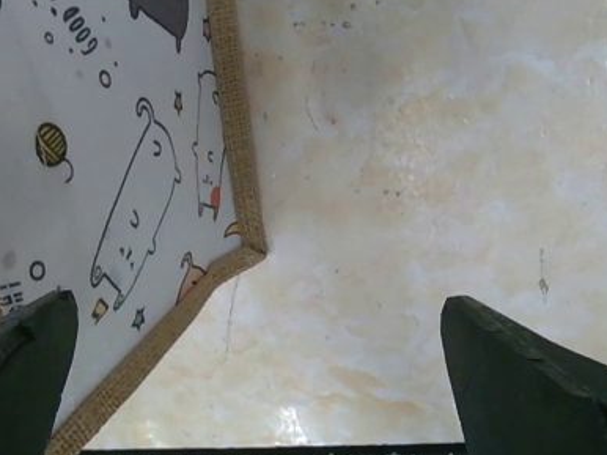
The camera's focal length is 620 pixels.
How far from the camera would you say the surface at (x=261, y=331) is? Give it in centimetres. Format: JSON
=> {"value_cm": 32.9}
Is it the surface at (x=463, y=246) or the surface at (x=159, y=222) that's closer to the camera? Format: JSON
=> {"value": "surface at (x=159, y=222)"}
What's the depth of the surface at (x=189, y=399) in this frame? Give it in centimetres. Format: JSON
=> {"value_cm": 36.4}
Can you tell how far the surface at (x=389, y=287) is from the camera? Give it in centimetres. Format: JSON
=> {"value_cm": 29.8}
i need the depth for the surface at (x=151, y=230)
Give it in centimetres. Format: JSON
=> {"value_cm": 21.3}
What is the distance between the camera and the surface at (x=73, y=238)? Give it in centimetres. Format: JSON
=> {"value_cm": 17.0}
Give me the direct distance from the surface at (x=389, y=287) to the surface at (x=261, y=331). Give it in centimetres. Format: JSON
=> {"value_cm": 7.5}
